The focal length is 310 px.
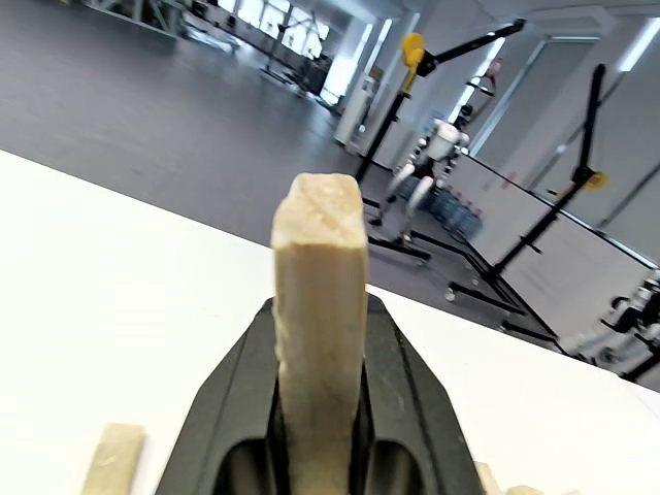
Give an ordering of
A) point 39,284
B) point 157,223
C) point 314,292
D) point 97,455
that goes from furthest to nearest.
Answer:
point 157,223 > point 39,284 > point 97,455 > point 314,292

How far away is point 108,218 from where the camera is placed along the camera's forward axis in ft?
1.232

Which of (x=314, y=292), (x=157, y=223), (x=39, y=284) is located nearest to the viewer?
(x=314, y=292)

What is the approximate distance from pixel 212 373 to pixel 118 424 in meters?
0.205

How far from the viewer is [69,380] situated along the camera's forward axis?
0.745 feet

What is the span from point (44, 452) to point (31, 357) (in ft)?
0.246

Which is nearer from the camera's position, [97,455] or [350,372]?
[350,372]

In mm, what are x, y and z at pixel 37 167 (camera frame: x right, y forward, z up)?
(-363, 386, 128)

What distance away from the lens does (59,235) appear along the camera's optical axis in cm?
32.3

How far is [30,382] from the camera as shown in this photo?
0.214m

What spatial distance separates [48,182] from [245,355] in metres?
0.464

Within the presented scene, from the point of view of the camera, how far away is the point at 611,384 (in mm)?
694

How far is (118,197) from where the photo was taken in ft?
1.356

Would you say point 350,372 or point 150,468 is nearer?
point 350,372

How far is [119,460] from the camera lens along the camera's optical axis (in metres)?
0.190

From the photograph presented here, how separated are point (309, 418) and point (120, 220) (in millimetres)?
420

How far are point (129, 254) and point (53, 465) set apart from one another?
219 mm

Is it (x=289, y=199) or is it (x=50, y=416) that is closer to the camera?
(x=289, y=199)

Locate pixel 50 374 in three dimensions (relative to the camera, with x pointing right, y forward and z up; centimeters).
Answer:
(-20.1, 22.4, -7.5)

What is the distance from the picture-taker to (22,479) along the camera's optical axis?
17.3 centimetres

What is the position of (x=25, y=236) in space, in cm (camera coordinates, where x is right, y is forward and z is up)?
(-29.6, 30.3, 3.3)

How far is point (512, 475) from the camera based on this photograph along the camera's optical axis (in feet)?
1.148

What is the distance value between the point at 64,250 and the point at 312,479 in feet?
1.202
